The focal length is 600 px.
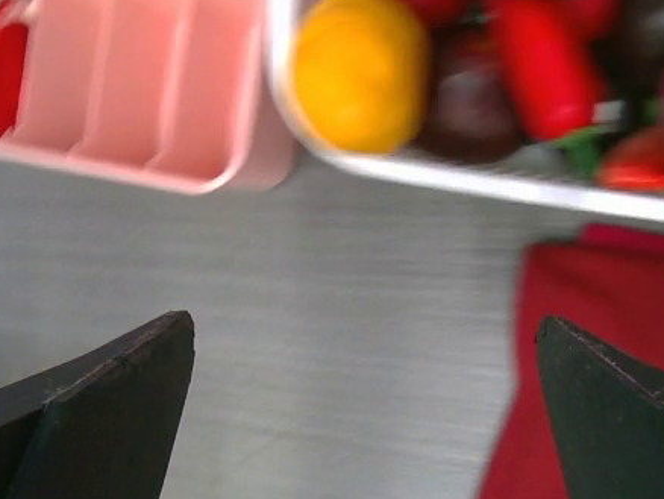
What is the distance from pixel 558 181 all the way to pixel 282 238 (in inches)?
7.96

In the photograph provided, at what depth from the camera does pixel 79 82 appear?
441 mm

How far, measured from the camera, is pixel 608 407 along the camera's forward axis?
0.330ft

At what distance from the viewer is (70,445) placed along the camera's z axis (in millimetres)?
93

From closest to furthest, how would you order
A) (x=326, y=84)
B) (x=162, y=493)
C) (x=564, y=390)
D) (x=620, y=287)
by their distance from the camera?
(x=564, y=390), (x=326, y=84), (x=620, y=287), (x=162, y=493)

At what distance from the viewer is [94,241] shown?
1.553ft

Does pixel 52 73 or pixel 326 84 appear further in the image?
pixel 52 73

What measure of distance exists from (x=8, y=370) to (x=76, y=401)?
47.5 cm

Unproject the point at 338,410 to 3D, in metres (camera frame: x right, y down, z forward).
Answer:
(0.005, 0.107, 0.395)

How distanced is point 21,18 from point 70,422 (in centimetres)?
40.8

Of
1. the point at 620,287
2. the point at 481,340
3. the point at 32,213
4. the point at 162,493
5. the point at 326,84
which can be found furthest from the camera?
the point at 32,213

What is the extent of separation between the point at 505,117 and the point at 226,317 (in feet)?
0.80

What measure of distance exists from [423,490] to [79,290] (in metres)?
0.30

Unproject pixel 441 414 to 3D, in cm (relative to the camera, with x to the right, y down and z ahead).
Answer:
(7.0, 10.4, 36.9)

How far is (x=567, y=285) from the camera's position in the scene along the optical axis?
313 mm

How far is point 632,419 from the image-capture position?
0.299 feet

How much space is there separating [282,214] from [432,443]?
18.1cm

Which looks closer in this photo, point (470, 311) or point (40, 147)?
point (470, 311)

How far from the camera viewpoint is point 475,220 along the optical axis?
363 mm

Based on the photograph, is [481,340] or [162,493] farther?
[162,493]

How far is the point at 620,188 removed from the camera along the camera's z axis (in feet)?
0.83

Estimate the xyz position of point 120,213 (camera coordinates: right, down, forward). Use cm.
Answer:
(-16.1, -2.8, 46.4)

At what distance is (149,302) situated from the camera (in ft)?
1.49
